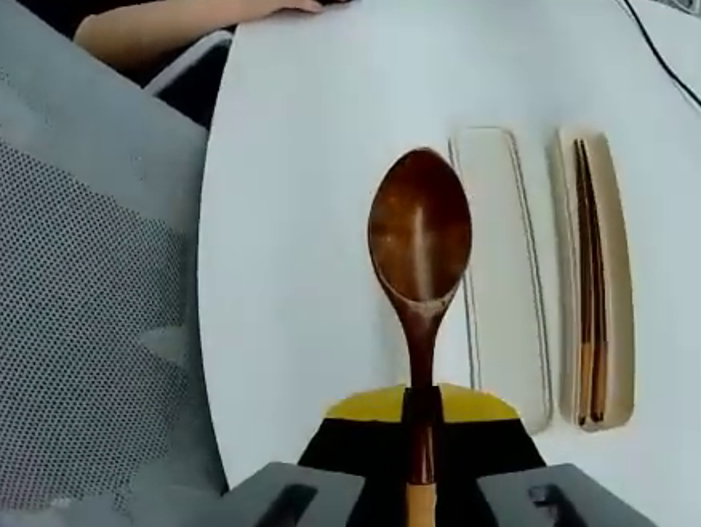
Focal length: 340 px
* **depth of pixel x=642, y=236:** 8.2 in
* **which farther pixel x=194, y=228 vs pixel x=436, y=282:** Pixel x=194, y=228
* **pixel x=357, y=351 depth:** 8.7 in
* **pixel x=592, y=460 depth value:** 6.8 in
